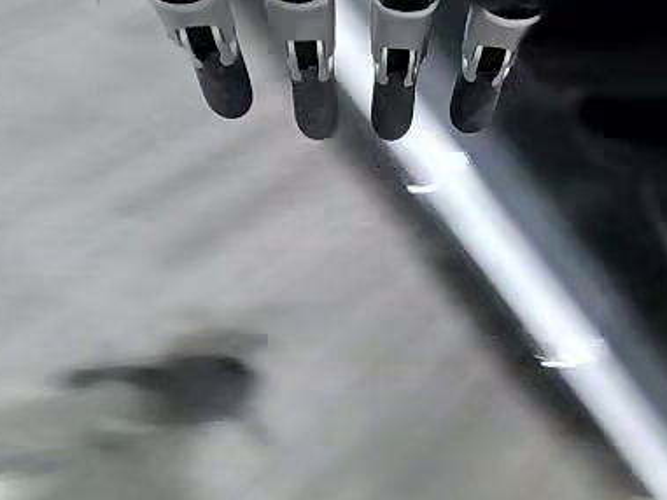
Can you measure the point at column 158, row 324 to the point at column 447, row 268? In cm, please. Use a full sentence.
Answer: The estimated distance from the point at column 447, row 268 to the point at column 158, row 324 is 30 centimetres.
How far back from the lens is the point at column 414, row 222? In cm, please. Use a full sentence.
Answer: In this image, the depth of the point at column 414, row 222 is roughly 61 centimetres.
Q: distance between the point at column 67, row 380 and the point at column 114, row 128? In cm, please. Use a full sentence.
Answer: The estimated distance from the point at column 114, row 128 to the point at column 67, row 380 is 24 centimetres.
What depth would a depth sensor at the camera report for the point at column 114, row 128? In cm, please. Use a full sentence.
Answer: The point at column 114, row 128 sits 56 centimetres from the camera.
